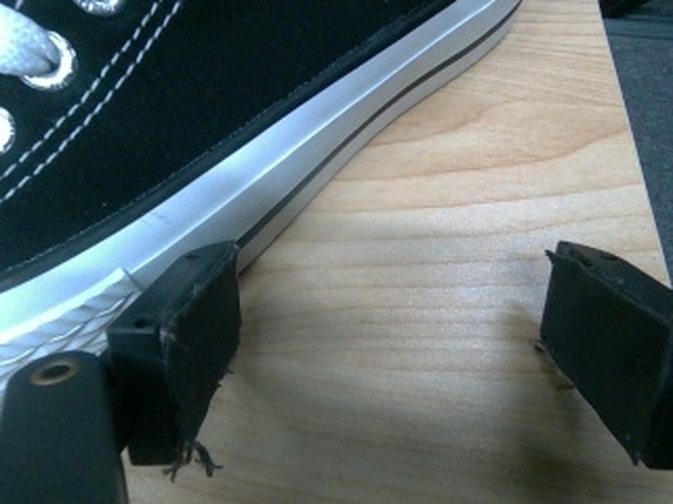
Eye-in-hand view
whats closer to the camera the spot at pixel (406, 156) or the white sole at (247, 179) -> The closer one is the white sole at (247, 179).
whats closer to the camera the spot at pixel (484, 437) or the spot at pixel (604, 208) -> The closer one is the spot at pixel (484, 437).
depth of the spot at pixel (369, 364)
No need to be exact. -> Its depth is about 0.11 metres.
